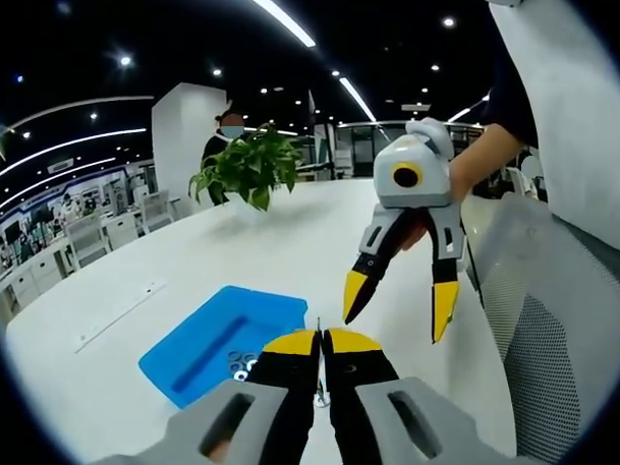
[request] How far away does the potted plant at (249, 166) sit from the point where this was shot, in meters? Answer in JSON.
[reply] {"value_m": 0.583}
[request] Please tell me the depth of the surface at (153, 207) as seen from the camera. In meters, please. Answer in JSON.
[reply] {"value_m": 2.194}
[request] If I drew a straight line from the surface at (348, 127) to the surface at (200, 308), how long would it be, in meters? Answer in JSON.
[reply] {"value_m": 6.133}
